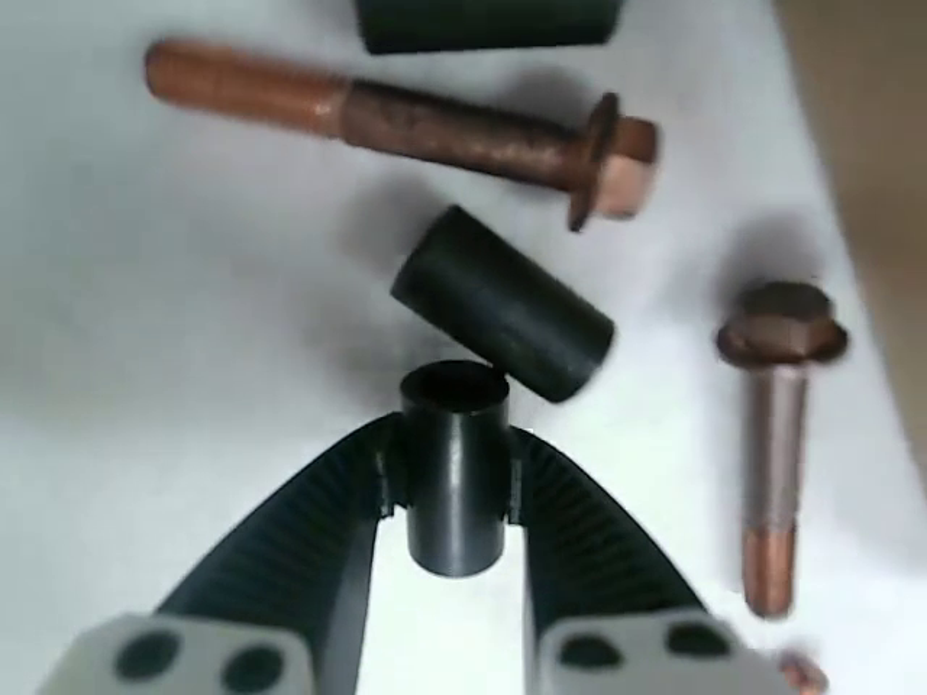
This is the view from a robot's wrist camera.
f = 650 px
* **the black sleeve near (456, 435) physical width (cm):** 2.1
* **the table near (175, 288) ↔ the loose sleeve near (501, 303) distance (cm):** 5.8
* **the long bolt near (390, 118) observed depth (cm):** 9.8
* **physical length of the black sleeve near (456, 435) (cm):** 3.8
